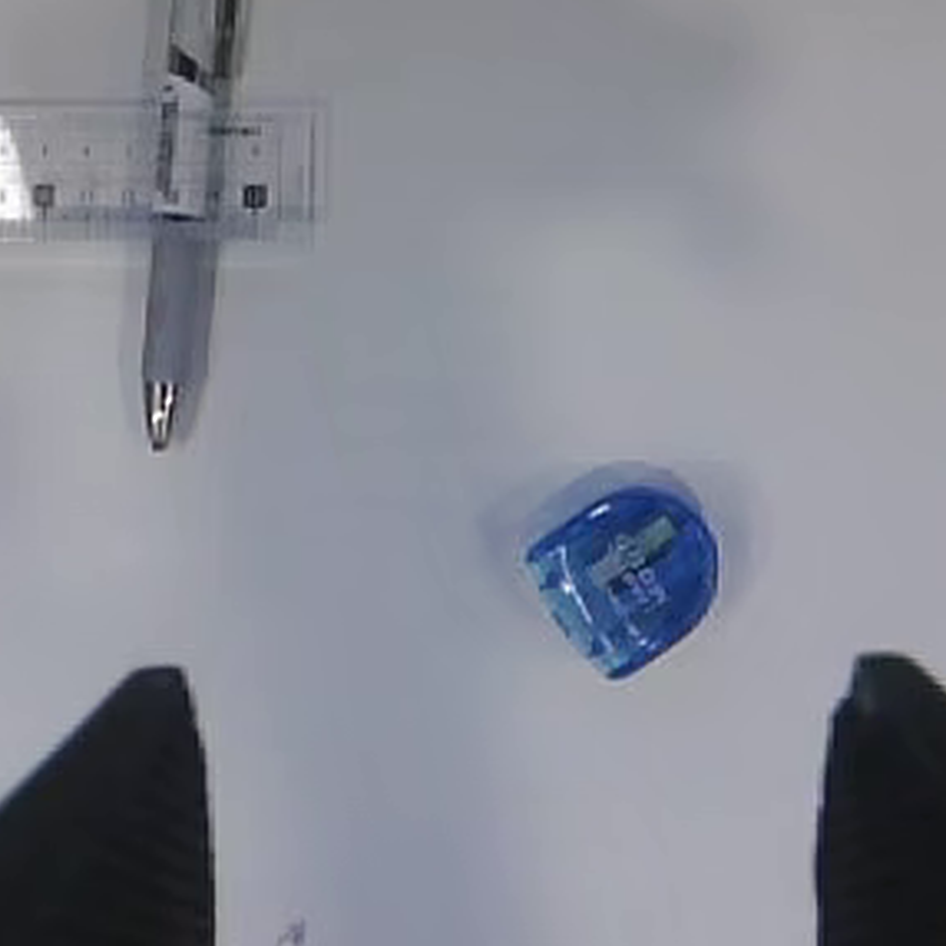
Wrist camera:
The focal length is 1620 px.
how wide the blue pencil sharpener is? I need it in m. A rough figure will do.
0.04
What's the range from the camera to the blue pencil sharpener? I need it in m. A rough figure will do.
0.36
